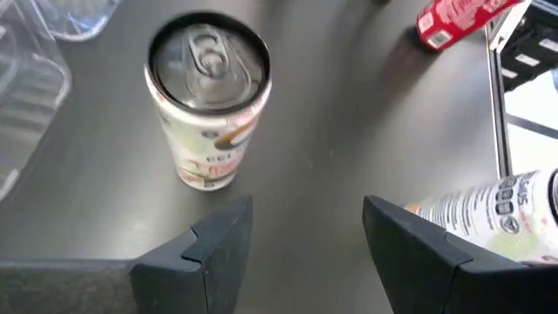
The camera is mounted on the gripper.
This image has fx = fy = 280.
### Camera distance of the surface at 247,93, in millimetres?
The distance from the camera to the surface at 247,93 is 129 millimetres.

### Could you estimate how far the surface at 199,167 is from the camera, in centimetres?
From the viewpoint of this photo, the surface at 199,167 is 18.6 centimetres away.

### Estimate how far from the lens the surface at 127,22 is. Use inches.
The camera sees the surface at 127,22 at a depth of 11.7 inches.

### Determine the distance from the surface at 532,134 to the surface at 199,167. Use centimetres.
The surface at 532,134 and the surface at 199,167 sit about 189.0 centimetres from each other.

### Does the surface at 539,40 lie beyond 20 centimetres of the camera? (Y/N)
Y

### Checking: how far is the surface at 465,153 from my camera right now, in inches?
The camera sees the surface at 465,153 at a depth of 14.1 inches.

